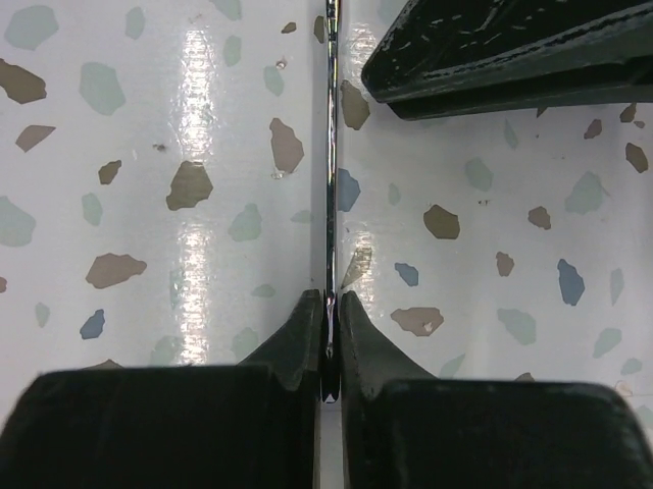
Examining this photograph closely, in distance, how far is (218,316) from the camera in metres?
0.15

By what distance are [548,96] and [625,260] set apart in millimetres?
102

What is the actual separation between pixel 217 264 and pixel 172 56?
79 mm

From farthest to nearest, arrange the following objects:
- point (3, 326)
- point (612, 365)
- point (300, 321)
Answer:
point (612, 365) > point (3, 326) > point (300, 321)

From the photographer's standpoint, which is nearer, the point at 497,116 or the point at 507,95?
the point at 507,95

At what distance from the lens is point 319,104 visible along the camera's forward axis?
0.15 meters

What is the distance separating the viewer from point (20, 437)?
3.1 cm

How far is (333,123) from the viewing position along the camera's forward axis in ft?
0.50

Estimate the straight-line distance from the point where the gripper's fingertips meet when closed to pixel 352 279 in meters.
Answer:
0.01

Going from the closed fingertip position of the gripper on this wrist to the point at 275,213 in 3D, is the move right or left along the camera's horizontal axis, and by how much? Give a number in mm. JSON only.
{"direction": "left", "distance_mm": 21}

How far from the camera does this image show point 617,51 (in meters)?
0.08

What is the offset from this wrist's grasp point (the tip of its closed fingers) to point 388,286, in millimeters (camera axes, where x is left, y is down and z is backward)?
(-22, -4, -7)

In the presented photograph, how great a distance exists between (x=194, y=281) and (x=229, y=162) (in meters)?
0.05

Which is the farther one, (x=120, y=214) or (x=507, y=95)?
(x=120, y=214)

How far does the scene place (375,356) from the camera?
0.09 m

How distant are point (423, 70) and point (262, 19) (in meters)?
0.08

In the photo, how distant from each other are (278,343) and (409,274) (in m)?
0.08

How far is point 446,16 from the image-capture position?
0.337 feet

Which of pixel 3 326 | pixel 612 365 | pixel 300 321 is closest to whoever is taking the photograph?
pixel 300 321

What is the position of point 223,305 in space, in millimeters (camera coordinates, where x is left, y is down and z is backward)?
(41, 20, -149)

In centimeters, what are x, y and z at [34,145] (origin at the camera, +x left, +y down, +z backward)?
(10.7, -3.8, -14.1)

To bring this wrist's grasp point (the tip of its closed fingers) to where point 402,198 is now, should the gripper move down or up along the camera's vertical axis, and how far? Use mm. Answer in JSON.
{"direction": "up", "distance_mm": 38}

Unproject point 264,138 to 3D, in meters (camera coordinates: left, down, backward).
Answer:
(0.026, -0.042, -0.151)

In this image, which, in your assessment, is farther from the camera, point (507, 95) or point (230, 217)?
point (230, 217)

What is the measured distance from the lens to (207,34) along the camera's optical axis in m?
0.15

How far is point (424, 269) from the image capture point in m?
0.16

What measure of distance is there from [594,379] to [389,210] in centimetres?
11.3
